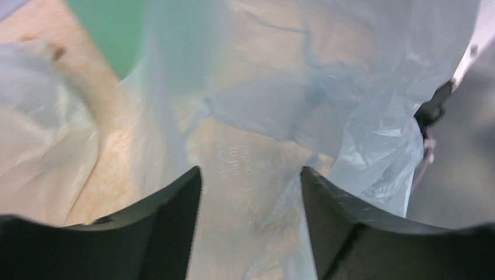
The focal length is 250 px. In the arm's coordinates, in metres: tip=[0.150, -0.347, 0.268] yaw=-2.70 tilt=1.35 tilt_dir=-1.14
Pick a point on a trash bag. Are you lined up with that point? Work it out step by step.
Trash bag: pixel (48, 138)
Going straight down, the gripper lands at: (239, 231)
Gap right in the picture: about -0.232 m
Gap up in the picture: about 0.085 m
Picture right, in the arm's axes = (cos(yaw), sin(yaw)) = (cos(-2.70), sin(-2.70)) = (-0.904, -0.427)
Picture up, in the arm's axes = (-sin(yaw), cos(yaw)) = (0.427, -0.904)
Move = gap right * picture right + gap up * picture up = -0.232 * (-0.904, -0.427) + 0.085 * (0.427, -0.904) = (0.246, 0.022) m
Target = tip + move = (0.150, -0.347) + (0.246, 0.022) = (0.396, -0.325) m
Distance to move = sqrt(0.246^2 + 0.022^2) = 0.247 m
Lined up (within 0.02 m)? 0.247 >= 0.02, so no
